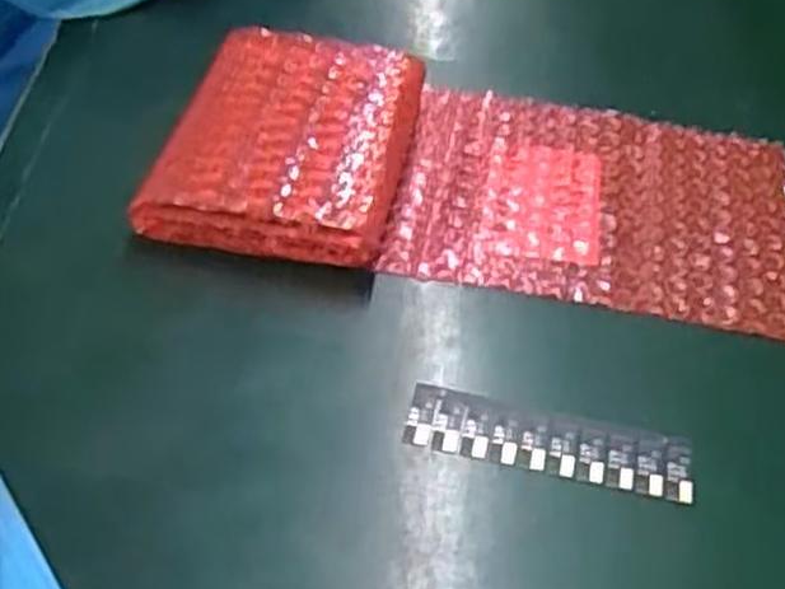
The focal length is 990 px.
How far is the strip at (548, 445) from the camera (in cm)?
34.2
